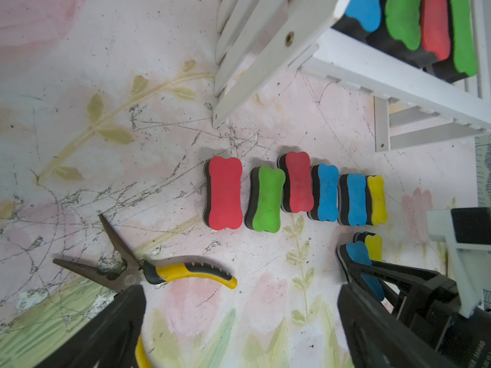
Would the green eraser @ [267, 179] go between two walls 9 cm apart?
Yep.

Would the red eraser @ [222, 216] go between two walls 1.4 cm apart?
Nope.

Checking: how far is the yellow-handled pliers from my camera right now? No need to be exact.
Approximately 19 cm.

